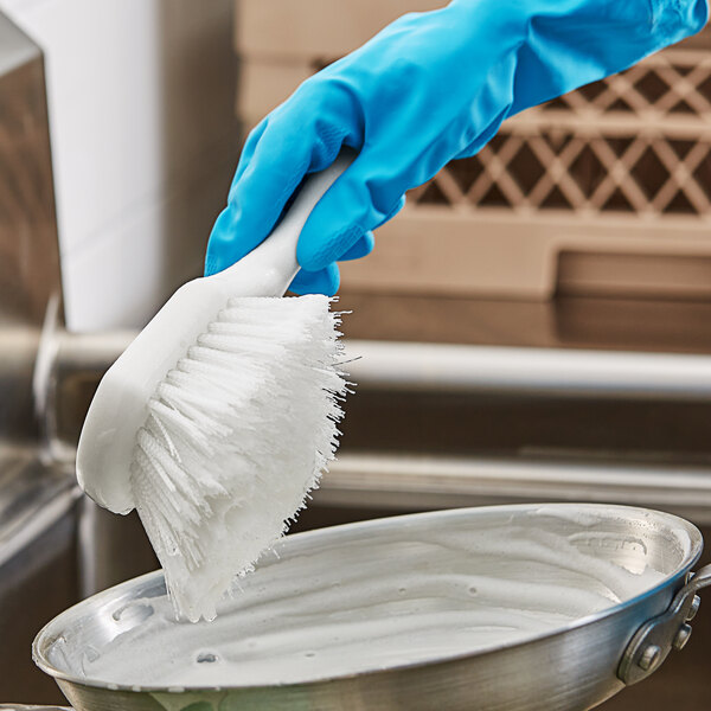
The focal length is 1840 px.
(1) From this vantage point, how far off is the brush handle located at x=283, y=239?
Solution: 73.4 cm
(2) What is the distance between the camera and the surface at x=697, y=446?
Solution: 102.3 cm
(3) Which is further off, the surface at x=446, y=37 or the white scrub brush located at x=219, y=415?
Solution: The surface at x=446, y=37
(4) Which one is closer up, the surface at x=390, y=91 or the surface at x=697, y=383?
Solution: The surface at x=390, y=91
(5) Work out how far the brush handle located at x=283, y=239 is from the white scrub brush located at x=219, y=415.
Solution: 10.7 cm
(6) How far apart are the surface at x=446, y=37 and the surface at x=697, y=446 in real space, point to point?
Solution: 34.3 cm
